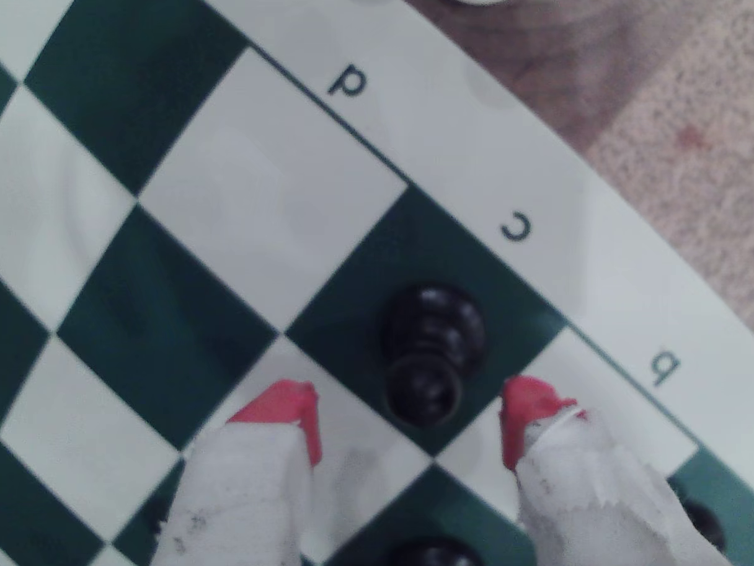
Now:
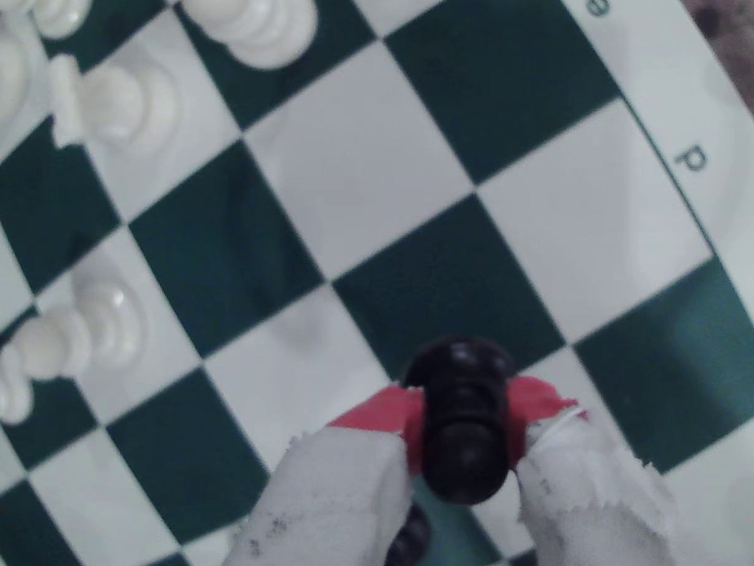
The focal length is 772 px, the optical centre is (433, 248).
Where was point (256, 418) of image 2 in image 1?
[55, 475]
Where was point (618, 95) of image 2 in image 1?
[246, 44]
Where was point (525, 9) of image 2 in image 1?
out of view
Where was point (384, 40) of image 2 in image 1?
[24, 81]
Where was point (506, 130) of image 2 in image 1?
[146, 127]
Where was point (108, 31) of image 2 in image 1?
out of view
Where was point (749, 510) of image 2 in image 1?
hidden
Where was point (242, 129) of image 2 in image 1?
out of view
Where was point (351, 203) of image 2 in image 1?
[45, 251]
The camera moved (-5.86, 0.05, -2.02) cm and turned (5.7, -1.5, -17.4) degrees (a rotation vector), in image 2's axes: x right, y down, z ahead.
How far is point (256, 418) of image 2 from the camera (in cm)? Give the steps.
Match in image 1: (55, 475)
Lens distortion: too large to triangulate
Depth ≈ 17.1 cm
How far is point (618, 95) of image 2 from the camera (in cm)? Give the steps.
Match in image 1: (246, 44)
Lens distortion: too large to triangulate
Depth ≈ 15.5 cm
